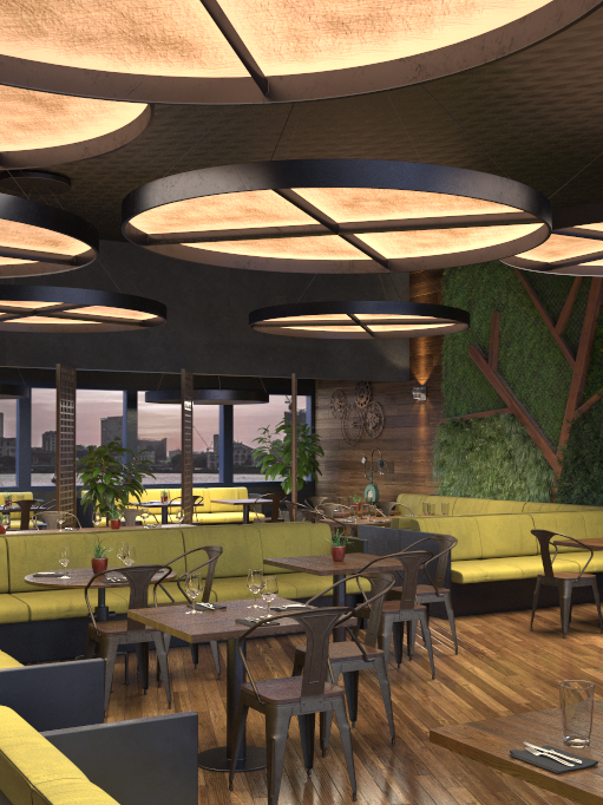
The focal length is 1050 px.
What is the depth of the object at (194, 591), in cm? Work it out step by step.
Opposite edges: (193, 570), (193, 613)
Physical span ≈ 22.6 cm
Span in the image = 613 − 570 = 43 px
Distance from the camera = focal length × physical span / span in the image = 1050 × 22.6 / 43 = 551.9 cm
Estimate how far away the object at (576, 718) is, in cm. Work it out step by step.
Opposite edges: (576, 679), (576, 747)
Physical span ≈ 19.9 cm
Span in the image = 747 − 679 = 68 px
Distance from the camera = focal length × physical span / span in the image = 1050 × 19.9 / 68 = 307.3 cm
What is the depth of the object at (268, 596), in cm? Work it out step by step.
Opposite edges: (273, 575), (269, 612)
Physical span ≈ 19.4 cm
Span in the image = √((273 − 269)² + (612 − 575)²) = 37 px
Distance from the camera = focal length × physical span / span in the image = 1050 × 19.4 / 37 = 550.5 cm
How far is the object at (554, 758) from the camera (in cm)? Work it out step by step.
Opposite edges: (510, 750), (597, 762)
Physical span ≈ 24.5 cm
Span in the image = √((597 − 510)² + (762 − 750)²) = 88 px
Distance from the camera = focal length × physical span / span in the image = 1050 × 24.5 / 88 = 292.3 cm
